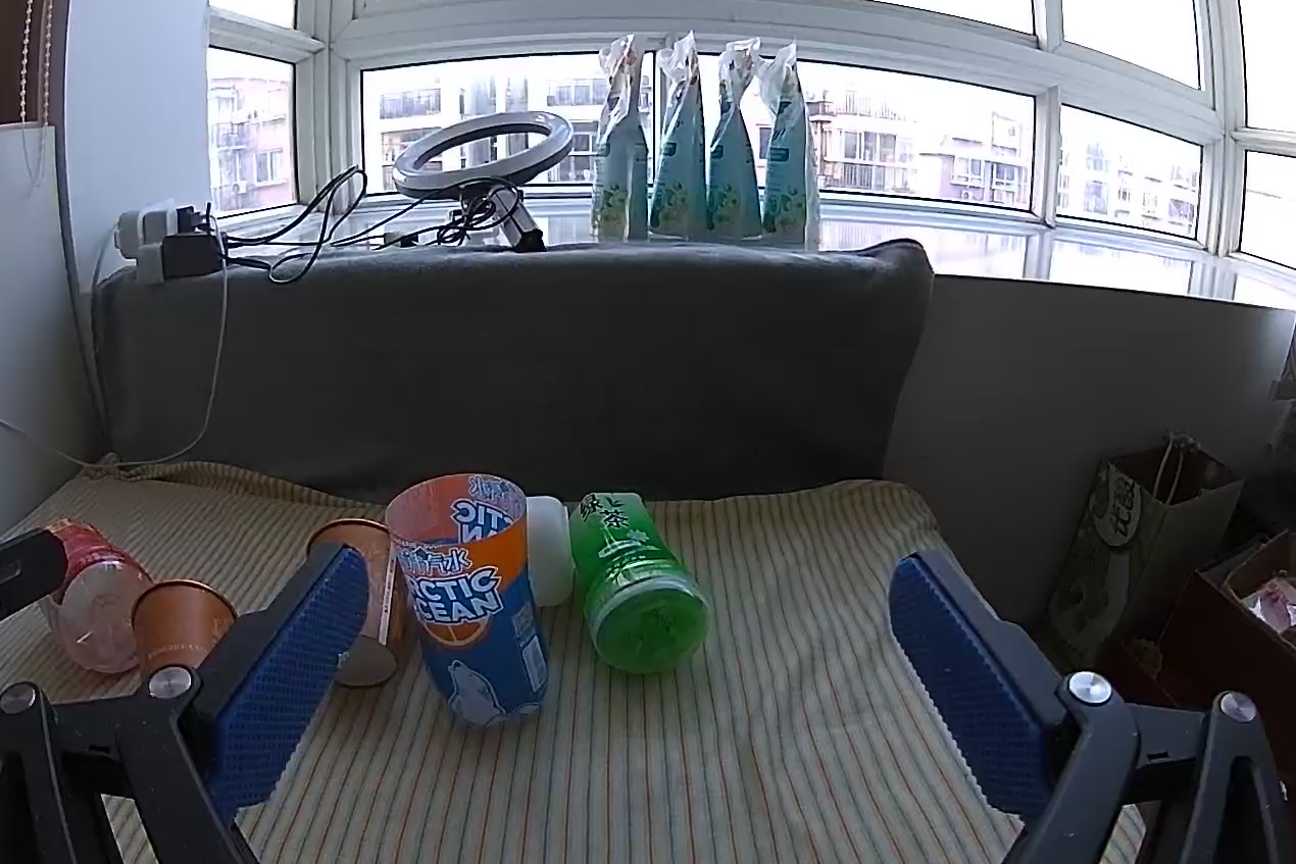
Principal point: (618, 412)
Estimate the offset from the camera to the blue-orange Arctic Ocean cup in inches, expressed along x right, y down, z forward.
(-2.6, 3.9, 10.2)
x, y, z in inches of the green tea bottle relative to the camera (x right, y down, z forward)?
(0.3, 4.3, 12.5)
